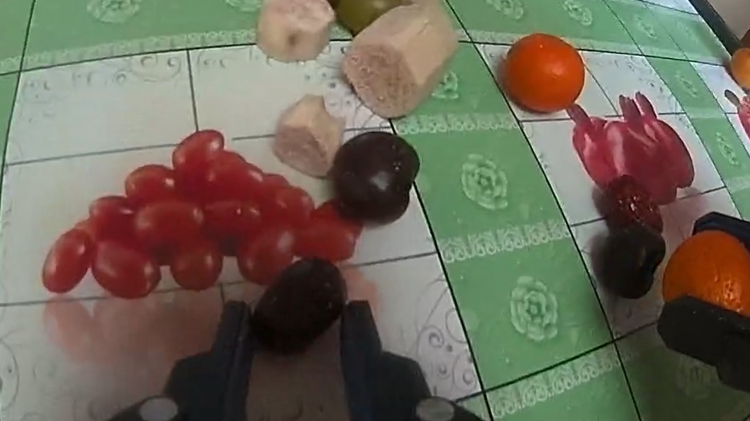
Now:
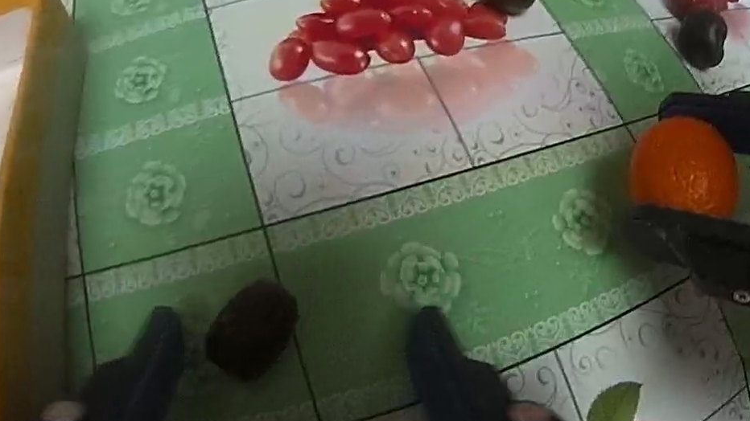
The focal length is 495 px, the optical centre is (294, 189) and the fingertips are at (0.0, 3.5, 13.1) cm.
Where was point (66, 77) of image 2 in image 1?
out of view
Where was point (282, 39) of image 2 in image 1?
[67, 230]
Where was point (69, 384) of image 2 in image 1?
out of view
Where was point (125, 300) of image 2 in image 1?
out of view
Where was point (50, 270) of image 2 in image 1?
out of view
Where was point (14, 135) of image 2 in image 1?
out of view
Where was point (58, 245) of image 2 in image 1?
out of view
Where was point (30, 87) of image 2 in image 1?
out of view
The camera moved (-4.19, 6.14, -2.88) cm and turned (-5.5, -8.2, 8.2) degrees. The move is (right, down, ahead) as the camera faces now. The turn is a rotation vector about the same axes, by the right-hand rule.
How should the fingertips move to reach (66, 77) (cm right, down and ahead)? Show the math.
Same point in image 1: out of view, so can't triangulate
Depth by eye: about 15.5 cm
Right of the camera: about -7.9 cm
Down from the camera: about -3.9 cm
From the fingertips = (right, down, depth) - fingertips = (-7.9, -3.9, 15.5) - (0.0, 3.5, 13.1) = (-7.9, -7.4, 2.4) cm
If I closed now, would that point be between the fingertips? no
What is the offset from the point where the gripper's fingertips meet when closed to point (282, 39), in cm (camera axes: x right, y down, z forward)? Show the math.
Same point in image 1: (67, 230)
Lens distortion: large, but it has little effect on this depth
With the camera's turn undone = (67, 230) rotated by (5.5, 8.2, -8.2) degrees = (153, 207)
Shift in y = 207 - 39 = 168 px
Pixels from centre = 207 - 189 = 18 px
Depth = (focal length * move down - pixels from centre * move ahead) / shift = (495 * 6.14 - 18 * (-2.88)) / 168 = (3039.3 - (-51.84)) / 168 = 3091.14 / 168 = 18.4 cm
Right of the camera = (x - centre x) * depth / focal length = (282 - 294) * 18.4 / 495 = -0.4 cm
Down from the camera = (y - centre y) * depth / focal length = (39 - 189) * 18.4 / 495 = -5.6 cm
From the fingertips = (right, down, depth) - fingertips = (-0.4, -5.6, 18.4) - (0.0, 3.5, 13.1) = (-0.4, -9.1, 5.3) cm
If I closed now, would that point be between the fingertips? no
